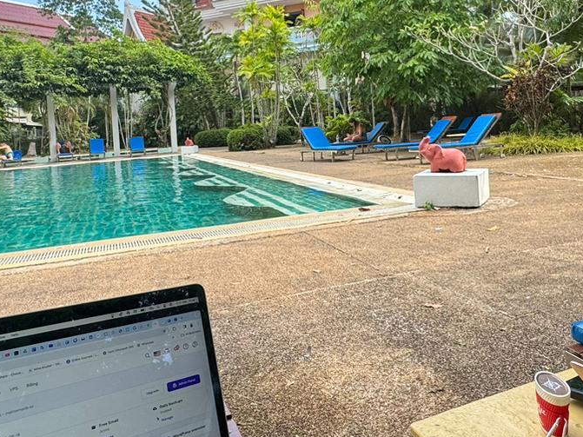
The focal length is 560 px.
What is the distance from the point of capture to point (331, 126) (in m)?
17.2

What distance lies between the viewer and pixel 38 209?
10148 mm

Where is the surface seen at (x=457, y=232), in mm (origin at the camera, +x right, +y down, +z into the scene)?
(1474, 84, 4907)

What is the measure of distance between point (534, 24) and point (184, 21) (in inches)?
736

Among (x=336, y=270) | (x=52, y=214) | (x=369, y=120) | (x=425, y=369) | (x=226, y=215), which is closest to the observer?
(x=425, y=369)

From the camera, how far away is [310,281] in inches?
148

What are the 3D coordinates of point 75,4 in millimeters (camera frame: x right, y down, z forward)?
(-11697, -11794, 29611)

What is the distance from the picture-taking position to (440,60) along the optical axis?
13.3 m

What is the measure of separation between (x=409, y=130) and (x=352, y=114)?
82.3 inches

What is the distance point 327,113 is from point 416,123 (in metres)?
3.56

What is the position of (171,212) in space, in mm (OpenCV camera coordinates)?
(-1769, -179, 8687)

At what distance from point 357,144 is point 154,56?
9222 millimetres

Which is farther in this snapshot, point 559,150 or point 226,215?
point 559,150

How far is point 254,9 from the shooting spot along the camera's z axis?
1817 cm

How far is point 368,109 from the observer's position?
1798 cm

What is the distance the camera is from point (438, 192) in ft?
19.9

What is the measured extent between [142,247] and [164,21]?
26.0 meters

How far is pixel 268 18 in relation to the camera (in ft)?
58.9

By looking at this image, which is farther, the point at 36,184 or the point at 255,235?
the point at 36,184

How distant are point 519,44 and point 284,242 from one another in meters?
12.5

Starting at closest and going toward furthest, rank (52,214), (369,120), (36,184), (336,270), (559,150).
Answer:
(336,270) → (52,214) → (559,150) → (36,184) → (369,120)

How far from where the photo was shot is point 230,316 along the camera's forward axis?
10.5 feet

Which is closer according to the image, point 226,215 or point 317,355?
point 317,355
